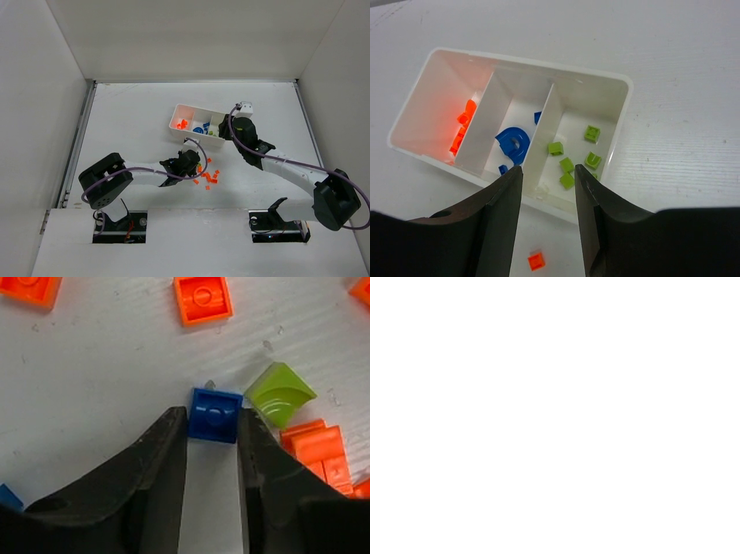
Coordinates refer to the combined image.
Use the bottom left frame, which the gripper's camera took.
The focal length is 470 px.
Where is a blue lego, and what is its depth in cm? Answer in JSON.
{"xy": [214, 413], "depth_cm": 14.9}
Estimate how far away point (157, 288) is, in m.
0.152
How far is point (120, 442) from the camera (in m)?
0.152
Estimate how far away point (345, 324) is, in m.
0.162
